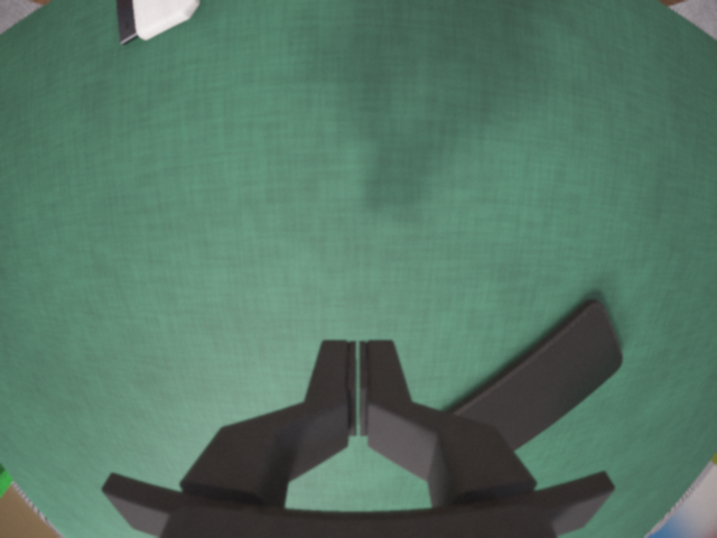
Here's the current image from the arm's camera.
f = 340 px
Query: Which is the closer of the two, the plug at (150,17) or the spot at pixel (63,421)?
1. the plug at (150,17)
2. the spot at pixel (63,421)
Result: 1. the plug at (150,17)
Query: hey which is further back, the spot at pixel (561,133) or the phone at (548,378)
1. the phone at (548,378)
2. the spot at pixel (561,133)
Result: 1. the phone at (548,378)
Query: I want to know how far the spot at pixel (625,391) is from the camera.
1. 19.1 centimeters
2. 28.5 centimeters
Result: 1. 19.1 centimeters
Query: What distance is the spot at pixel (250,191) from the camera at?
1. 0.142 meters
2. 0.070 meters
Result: 1. 0.142 meters
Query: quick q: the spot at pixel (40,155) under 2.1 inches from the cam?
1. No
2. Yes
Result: 1. No
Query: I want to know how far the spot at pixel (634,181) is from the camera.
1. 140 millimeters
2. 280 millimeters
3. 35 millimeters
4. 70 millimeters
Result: 1. 140 millimeters
